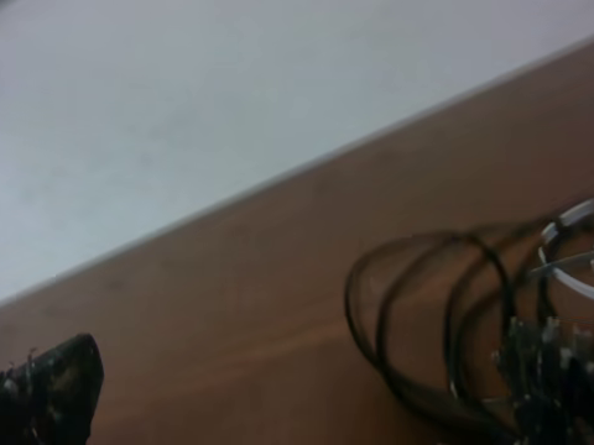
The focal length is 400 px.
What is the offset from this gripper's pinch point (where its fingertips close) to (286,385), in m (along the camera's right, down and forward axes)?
(-0.006, 0.089, 0.211)

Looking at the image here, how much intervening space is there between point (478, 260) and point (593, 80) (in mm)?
324

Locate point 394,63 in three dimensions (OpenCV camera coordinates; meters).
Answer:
(0.134, -0.220, 0.556)

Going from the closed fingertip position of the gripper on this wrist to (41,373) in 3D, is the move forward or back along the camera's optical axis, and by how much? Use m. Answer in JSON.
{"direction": "back", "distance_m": 0.022}

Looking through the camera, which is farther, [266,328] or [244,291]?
[244,291]

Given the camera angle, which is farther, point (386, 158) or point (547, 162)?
point (386, 158)

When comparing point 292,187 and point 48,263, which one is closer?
point 292,187

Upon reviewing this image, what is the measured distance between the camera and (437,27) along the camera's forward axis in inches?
21.17

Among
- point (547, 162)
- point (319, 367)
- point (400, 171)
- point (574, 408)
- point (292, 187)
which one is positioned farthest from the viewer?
point (292, 187)

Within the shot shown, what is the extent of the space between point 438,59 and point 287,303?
1.334ft

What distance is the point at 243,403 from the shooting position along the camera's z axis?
307mm

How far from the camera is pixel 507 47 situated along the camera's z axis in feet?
1.830

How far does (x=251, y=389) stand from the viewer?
314 millimetres

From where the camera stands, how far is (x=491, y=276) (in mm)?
309

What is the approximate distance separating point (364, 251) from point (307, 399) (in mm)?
159

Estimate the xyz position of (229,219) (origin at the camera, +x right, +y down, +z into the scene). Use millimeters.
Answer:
(-97, -4, 577)

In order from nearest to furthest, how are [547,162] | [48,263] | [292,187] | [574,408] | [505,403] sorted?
[574,408]
[505,403]
[547,162]
[292,187]
[48,263]

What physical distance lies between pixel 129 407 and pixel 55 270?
0.423m

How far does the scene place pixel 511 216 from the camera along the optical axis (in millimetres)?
352

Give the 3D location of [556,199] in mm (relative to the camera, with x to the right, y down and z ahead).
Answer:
(222, -20, 346)

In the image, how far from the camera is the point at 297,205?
1.737ft

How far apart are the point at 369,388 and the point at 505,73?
508mm

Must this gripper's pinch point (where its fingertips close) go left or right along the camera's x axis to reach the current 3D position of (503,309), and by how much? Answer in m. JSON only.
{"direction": "right", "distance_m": 0.145}

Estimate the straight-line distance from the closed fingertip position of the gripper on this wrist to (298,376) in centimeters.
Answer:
22.8

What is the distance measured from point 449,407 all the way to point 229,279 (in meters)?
0.273

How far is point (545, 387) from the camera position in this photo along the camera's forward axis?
79mm

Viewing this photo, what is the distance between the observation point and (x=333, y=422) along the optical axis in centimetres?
26.5
